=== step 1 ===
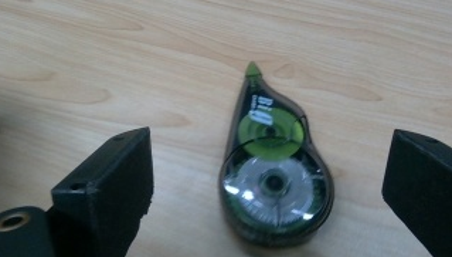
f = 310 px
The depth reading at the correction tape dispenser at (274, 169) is 5.2 inches.
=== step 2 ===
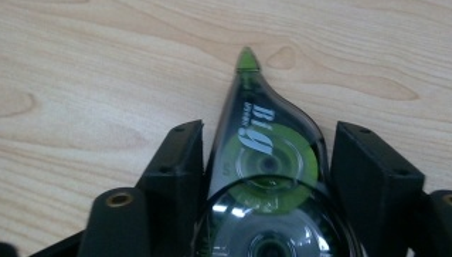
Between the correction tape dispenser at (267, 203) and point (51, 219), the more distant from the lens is point (51, 219).
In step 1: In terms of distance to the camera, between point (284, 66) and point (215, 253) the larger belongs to point (284, 66).
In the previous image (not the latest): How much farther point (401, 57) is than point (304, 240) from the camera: 2.7 inches.
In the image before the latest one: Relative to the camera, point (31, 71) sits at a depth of 7.6 inches.
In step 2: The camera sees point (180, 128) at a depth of 3.7 inches.
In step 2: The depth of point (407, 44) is 5.5 inches.
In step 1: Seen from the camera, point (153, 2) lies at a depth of 9.4 inches.
